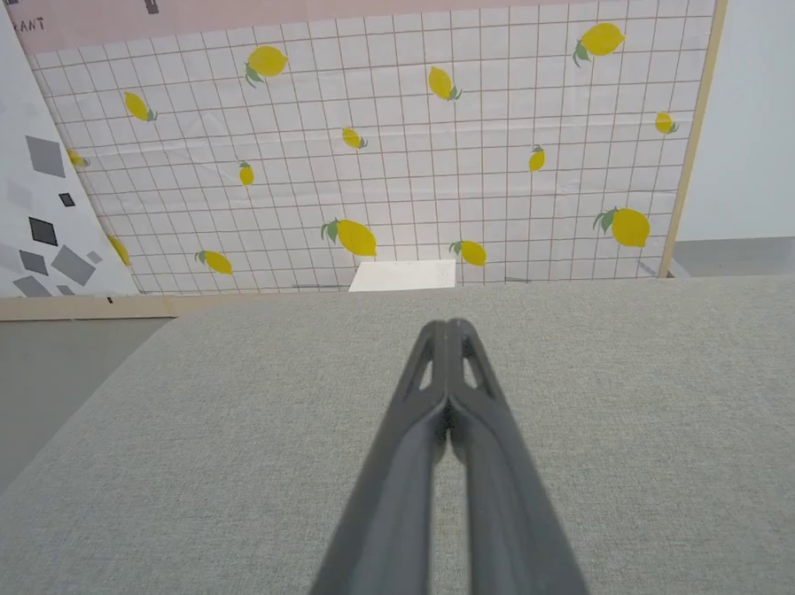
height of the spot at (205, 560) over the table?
It's 0.0 centimeters up.

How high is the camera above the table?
The camera is at 23.2 centimeters.

